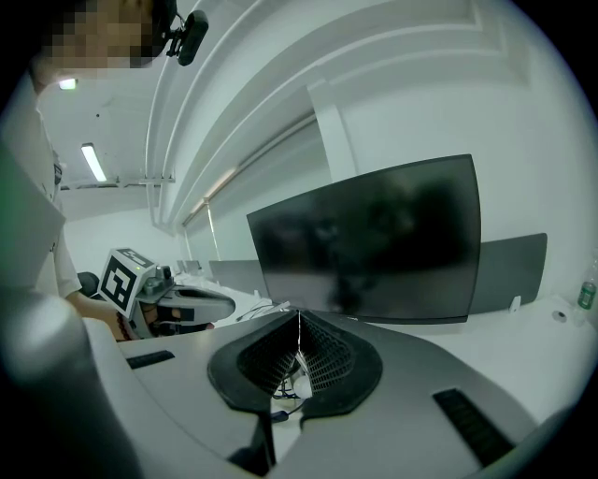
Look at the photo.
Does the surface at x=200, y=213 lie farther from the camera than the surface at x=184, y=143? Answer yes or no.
yes
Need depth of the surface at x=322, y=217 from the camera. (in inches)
12.7
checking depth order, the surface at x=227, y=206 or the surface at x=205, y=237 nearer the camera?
surface at x=227, y=206
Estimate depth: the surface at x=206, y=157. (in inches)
43.0
